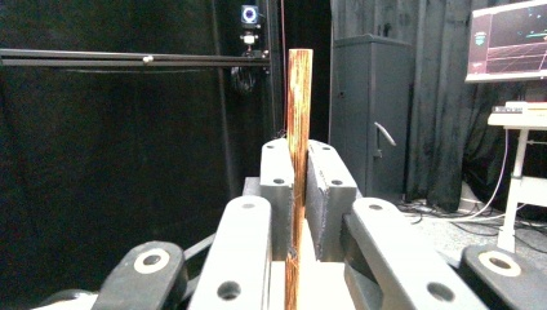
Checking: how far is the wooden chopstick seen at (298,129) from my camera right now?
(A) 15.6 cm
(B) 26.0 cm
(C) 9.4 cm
(C)
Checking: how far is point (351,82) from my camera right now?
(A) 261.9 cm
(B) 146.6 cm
(B)
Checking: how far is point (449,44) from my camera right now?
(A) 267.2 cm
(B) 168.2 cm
(B)
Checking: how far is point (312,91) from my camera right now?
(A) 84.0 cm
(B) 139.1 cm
(B)
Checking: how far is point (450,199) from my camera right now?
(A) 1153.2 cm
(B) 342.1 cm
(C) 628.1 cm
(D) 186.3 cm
(D)
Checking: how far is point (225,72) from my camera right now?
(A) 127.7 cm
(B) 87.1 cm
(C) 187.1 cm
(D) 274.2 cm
(A)
